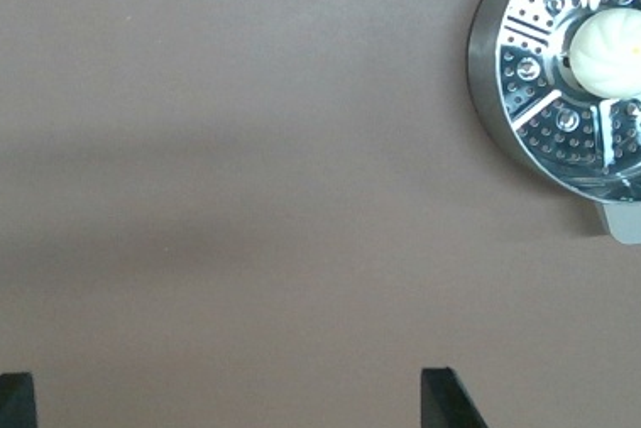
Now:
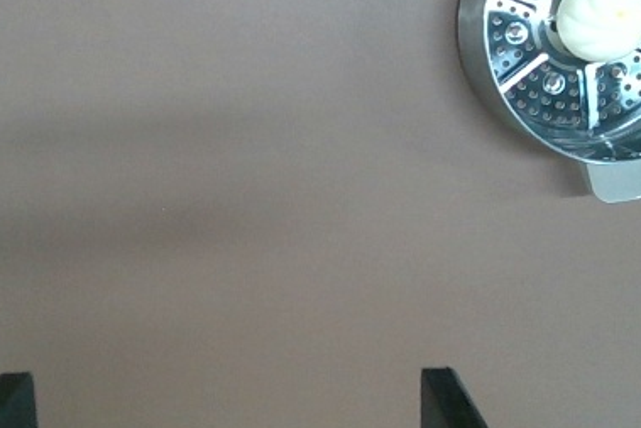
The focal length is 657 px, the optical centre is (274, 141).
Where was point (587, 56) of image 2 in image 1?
[602, 93]
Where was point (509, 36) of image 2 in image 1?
[521, 72]
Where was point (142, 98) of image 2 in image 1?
[145, 135]
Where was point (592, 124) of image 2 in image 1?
[608, 161]
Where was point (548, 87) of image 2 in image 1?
[562, 124]
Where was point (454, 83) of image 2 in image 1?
[464, 120]
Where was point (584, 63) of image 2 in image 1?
[598, 100]
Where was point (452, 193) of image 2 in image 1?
[463, 233]
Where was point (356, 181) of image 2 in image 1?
[364, 220]
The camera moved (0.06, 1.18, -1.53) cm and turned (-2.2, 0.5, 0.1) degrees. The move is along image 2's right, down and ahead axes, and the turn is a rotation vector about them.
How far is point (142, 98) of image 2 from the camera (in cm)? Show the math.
Same point in image 1: (145, 135)
Lens distortion: small
Without the rotation = (145, 135) rotated by (2.2, -0.5, -0.1) degrees = (139, 110)
Parallax in y = 110 - 98 = 12 px
Pixels from centre = 110 - 141 = -31 px
Depth = (focal length × move down - pixels from centre × move ahead) / parallax = (657 × 1.18 - (-31) × (-1.53)) / 12 = (775.26 - 47.43) / 12 = 727.83 / 12 = 60.7 cm
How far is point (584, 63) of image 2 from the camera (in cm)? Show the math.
Same point in image 1: (598, 100)
Lens distortion: small
Without the rotation = (598, 100) rotated by (2.2, -0.5, -0.1) degrees = (592, 74)
Parallax in y = 74 - 63 = 11 px
Pixels from centre = 74 - 141 = -67 px
Depth = (focal length × move down - pixels from centre × move ahead) / parallax = (657 × 1.18 - (-67) × (-1.53)) / 11 = (775.26 - 102.51) / 11 = 672.75 / 11 = 61.2 cm
